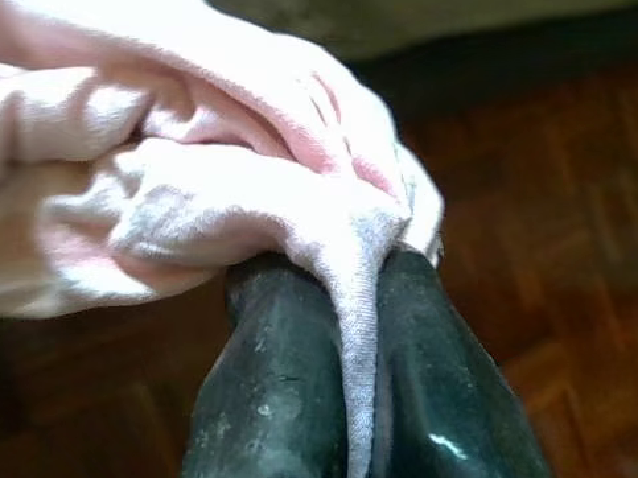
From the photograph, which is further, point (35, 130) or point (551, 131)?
point (551, 131)

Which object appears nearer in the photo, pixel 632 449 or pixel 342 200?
pixel 342 200

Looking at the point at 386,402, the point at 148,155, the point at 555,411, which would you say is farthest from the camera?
the point at 555,411

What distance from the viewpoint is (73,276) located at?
0.343ft

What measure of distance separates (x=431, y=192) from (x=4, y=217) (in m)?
0.086

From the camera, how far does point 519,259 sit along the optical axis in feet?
2.669

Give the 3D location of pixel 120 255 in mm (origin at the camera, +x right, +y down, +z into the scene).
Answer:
(-37, 3, 98)

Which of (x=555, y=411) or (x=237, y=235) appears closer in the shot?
(x=237, y=235)

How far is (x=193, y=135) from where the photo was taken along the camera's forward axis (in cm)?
9.3

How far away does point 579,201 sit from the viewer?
861 mm

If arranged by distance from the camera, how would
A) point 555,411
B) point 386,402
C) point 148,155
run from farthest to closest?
point 555,411 > point 148,155 > point 386,402

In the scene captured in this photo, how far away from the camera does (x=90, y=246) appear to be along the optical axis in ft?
0.337

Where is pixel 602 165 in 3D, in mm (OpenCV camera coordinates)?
(476, -123, 886)

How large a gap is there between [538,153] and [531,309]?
0.245 meters

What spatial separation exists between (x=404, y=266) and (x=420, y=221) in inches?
0.65

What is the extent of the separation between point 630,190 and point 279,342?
3.322ft

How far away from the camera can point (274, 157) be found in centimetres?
8.8

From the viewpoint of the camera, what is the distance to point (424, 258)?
0.078 m

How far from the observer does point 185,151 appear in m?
0.091

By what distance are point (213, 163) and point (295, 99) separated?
17mm

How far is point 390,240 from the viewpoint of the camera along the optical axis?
0.078 meters

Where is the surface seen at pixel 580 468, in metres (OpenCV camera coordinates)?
(0.413, 0.363, 0.840)

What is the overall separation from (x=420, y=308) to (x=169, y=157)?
0.050 metres
